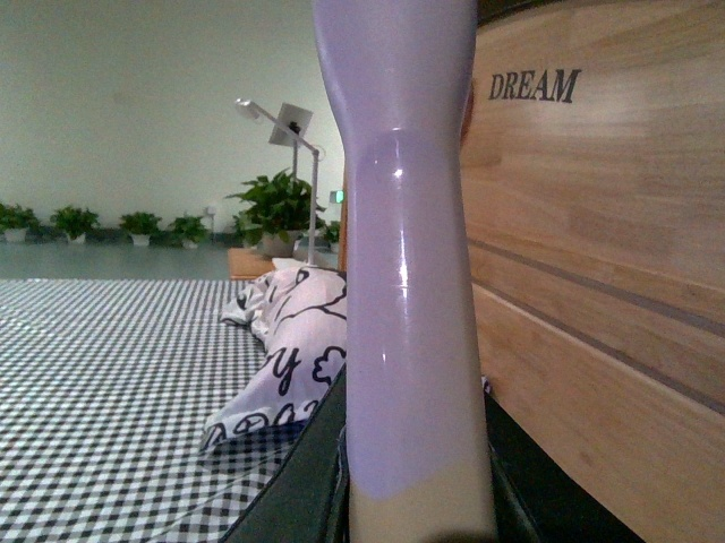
point <505, 477> depth from viewpoint (cm)	6.5
estimated depth of point <634, 173> (cm)	42.9
more distant of point <262, 466> / point <569, 333>	point <262, 466>
far object point <642, 156> vs point <445, 164>	point <642, 156>
Distance (point <642, 156>, point <445, 164>) (cm)	42.1
point <454, 57> camera depth (cm)	10.0
distance from point <505, 477> to point <569, 333> (cm)	50.0
